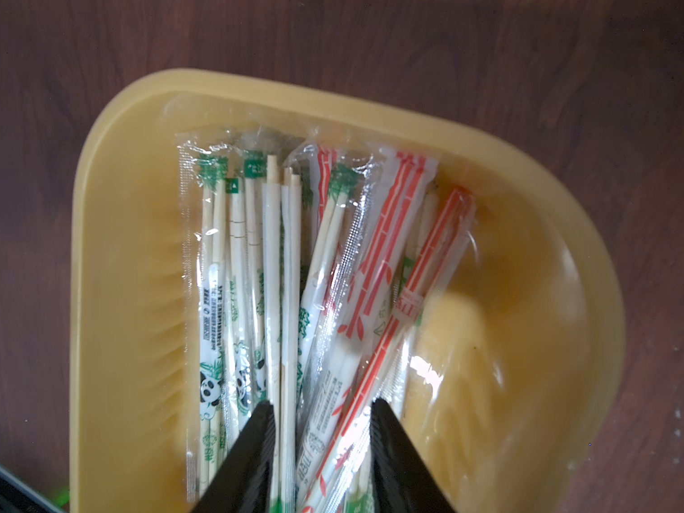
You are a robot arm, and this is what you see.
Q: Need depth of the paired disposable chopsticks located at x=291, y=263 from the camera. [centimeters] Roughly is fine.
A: 12 centimeters.
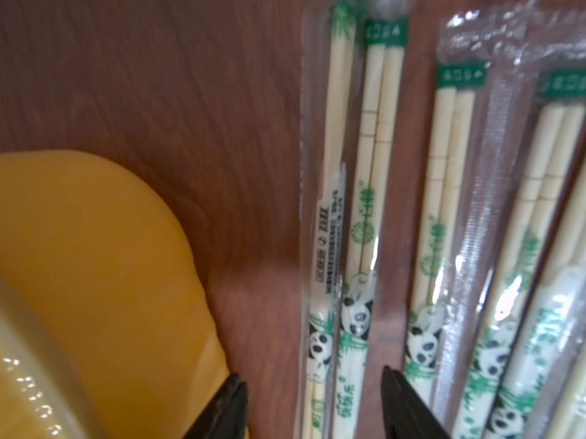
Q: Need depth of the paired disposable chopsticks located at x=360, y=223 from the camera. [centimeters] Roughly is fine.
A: 10 centimeters.
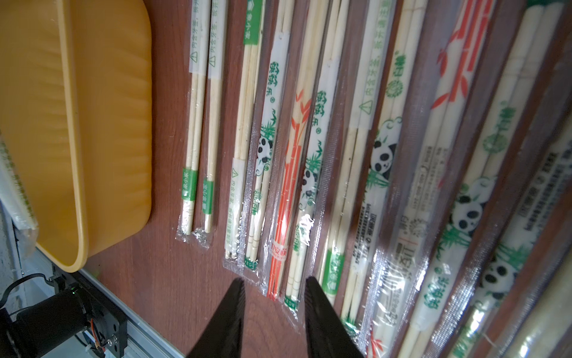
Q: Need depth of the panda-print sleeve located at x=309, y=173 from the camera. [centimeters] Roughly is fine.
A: 13 centimeters.
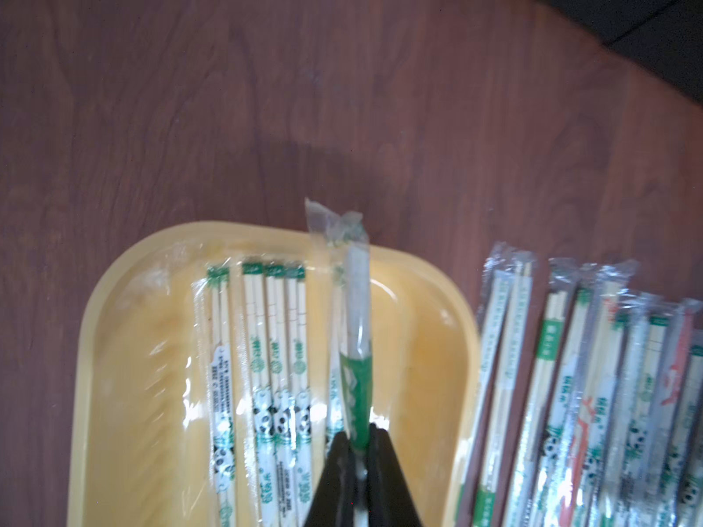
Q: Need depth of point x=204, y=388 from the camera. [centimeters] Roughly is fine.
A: 18 centimeters.
